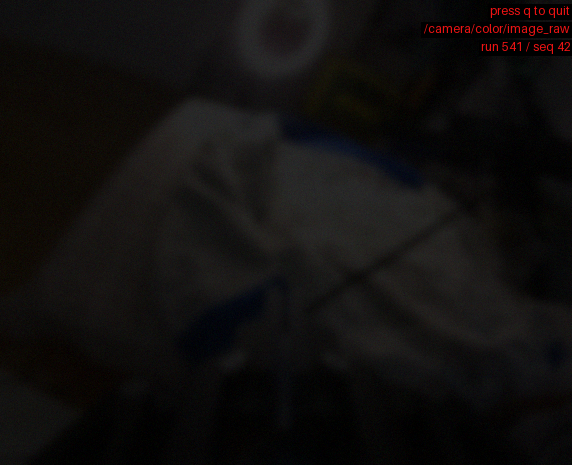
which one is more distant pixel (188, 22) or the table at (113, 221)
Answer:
pixel (188, 22)
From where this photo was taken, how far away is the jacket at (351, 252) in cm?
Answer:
about 41.2 centimetres
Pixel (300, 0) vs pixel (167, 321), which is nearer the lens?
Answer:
pixel (167, 321)
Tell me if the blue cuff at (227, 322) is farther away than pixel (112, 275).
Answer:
nope
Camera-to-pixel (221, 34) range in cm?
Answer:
about 107.0 centimetres
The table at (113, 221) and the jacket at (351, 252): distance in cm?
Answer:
about 29.4 centimetres
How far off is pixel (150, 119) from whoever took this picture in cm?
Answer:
about 117.8 centimetres
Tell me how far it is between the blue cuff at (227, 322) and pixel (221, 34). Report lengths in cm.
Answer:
about 122.8 centimetres
